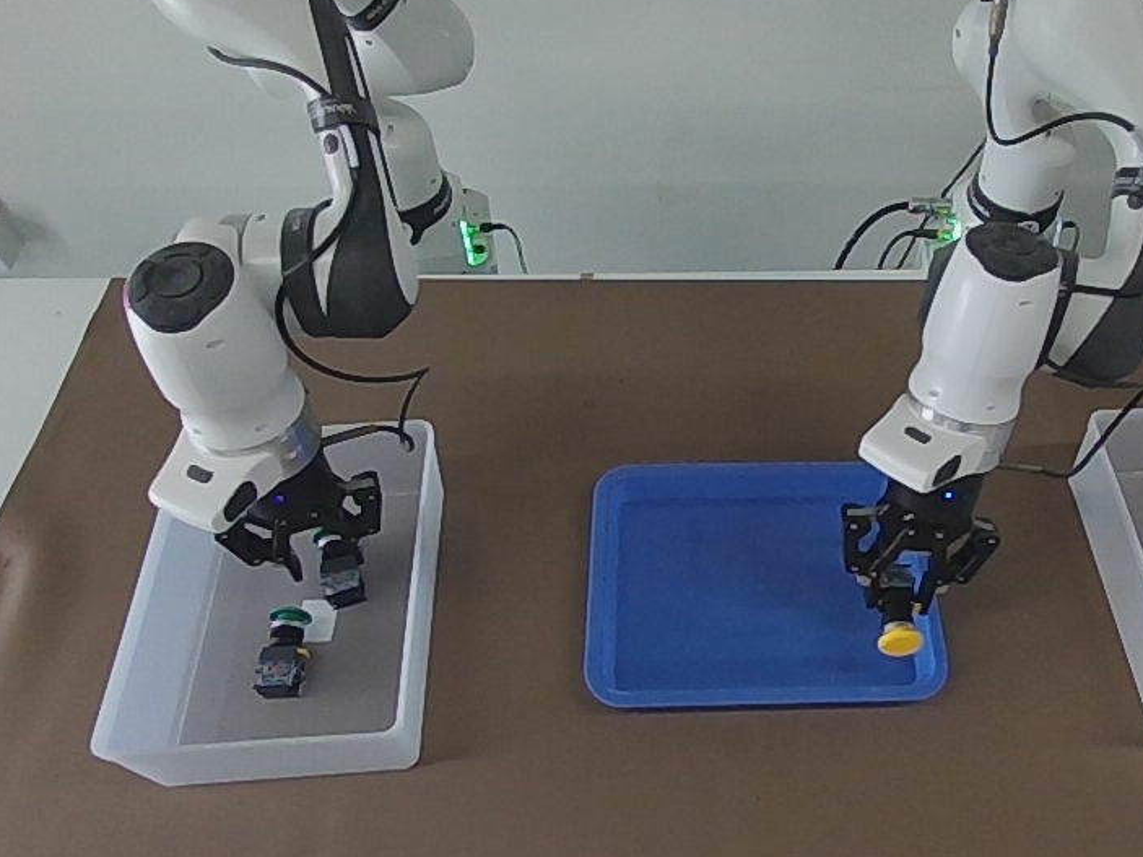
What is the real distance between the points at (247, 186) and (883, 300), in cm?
127.8
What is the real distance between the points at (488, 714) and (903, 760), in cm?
37.6
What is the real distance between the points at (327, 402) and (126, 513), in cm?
22.7
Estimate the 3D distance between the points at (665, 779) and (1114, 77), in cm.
67.8
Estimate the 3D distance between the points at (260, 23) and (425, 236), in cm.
58.8
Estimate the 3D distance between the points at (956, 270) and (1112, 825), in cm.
50.1
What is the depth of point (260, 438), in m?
0.73
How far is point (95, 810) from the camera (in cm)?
84.9
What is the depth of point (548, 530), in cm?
102.7
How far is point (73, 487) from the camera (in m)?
1.04
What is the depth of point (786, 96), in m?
1.76
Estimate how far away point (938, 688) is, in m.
0.92
